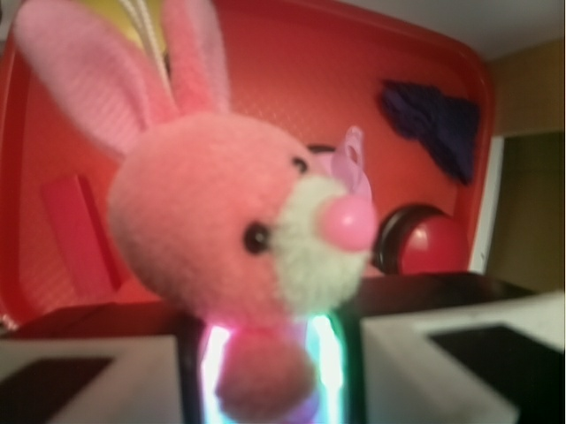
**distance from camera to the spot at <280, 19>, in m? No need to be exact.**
The spot at <280, 19> sits about 0.22 m away.

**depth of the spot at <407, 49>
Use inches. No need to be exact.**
That's 10 in.

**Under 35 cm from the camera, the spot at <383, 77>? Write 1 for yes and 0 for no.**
1

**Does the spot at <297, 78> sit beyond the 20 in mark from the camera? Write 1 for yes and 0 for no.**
0

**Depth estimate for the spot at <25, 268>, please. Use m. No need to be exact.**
I'd say 0.21 m.

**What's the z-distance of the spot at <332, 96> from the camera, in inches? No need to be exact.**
Its depth is about 9 in.

